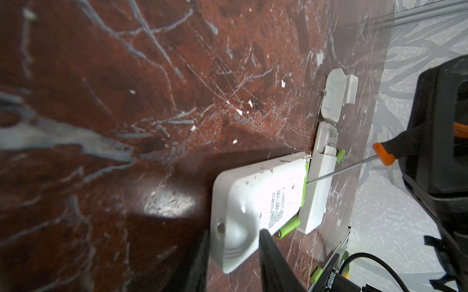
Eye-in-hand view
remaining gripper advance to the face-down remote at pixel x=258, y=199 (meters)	0.010
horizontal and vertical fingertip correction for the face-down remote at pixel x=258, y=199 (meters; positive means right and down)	0.016, -0.019
